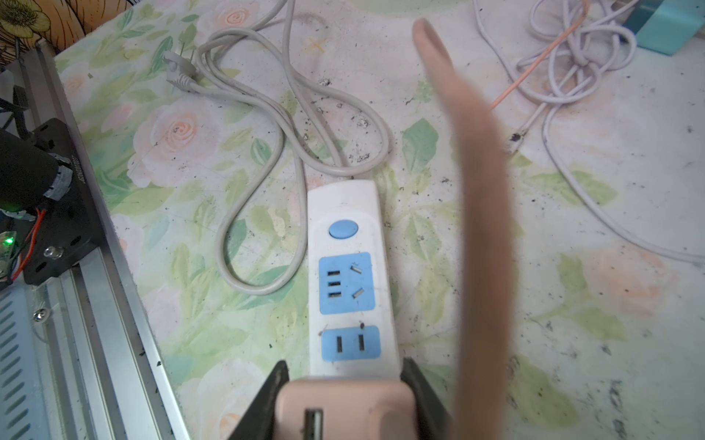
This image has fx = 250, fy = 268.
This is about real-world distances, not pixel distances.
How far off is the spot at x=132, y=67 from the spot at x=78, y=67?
About 9.6 cm

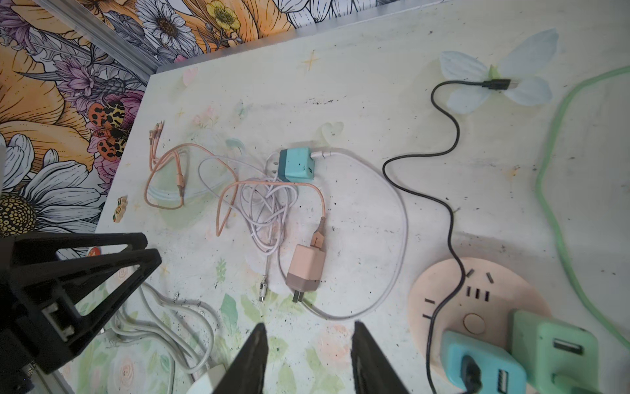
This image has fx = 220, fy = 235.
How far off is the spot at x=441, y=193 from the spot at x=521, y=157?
About 7.6 cm

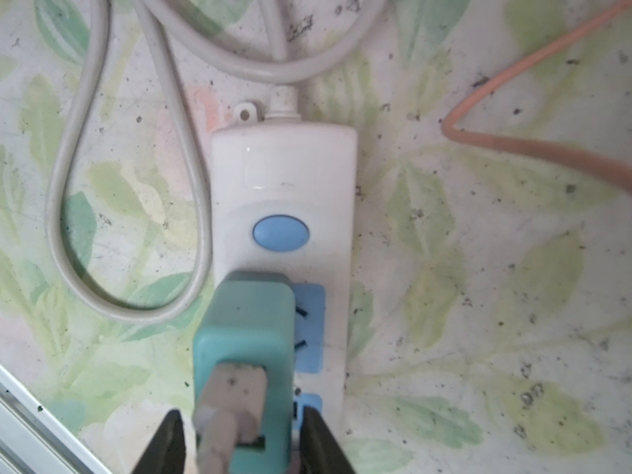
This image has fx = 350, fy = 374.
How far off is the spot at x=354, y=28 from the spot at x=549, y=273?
About 12.0 cm

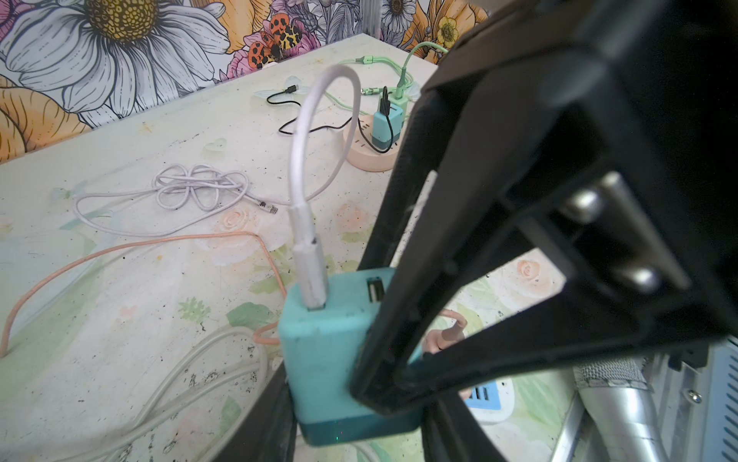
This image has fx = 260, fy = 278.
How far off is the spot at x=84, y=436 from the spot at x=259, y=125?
About 40.6 cm

